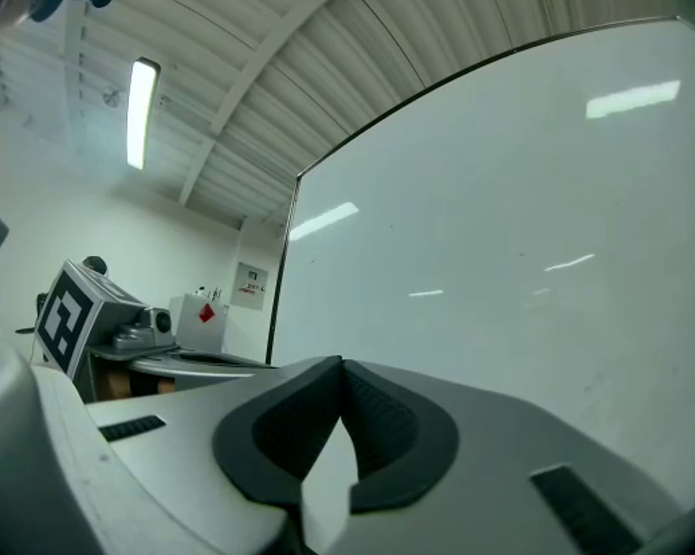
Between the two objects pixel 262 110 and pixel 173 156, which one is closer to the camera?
pixel 262 110

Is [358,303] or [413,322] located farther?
[358,303]

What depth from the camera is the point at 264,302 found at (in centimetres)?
271.7

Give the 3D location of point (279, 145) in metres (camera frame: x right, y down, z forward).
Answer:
(-0.648, -1.252, 1.635)

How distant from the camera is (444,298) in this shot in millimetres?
205

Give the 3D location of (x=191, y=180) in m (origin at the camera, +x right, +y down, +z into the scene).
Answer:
(-1.767, -1.066, 1.774)

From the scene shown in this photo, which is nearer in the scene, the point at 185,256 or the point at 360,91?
the point at 360,91

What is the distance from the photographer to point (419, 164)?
0.27 meters

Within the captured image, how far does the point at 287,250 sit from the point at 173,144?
2.33 m

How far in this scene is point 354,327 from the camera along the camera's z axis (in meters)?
0.27

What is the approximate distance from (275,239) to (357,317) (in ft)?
10.02

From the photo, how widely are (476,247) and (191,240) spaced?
9.713 feet

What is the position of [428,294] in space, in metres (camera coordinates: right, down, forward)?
(0.091, 0.020, 0.218)

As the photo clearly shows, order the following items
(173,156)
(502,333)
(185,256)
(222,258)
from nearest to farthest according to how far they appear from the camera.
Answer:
(502,333), (173,156), (185,256), (222,258)

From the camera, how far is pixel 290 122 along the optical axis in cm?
141.0

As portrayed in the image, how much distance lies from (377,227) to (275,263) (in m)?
2.90

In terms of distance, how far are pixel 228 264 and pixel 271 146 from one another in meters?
1.68

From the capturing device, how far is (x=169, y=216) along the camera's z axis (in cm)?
198.2

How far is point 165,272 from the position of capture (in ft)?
6.25

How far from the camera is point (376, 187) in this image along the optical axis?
12.60 inches

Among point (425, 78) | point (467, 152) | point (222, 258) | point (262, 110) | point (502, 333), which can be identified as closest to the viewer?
point (502, 333)

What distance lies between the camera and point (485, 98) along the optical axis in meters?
0.21

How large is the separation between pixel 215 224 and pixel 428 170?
3.01 metres
